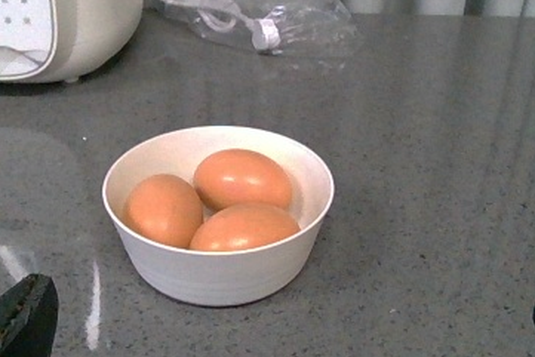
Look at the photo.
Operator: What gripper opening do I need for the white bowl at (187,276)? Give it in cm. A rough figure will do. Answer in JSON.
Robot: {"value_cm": 11}
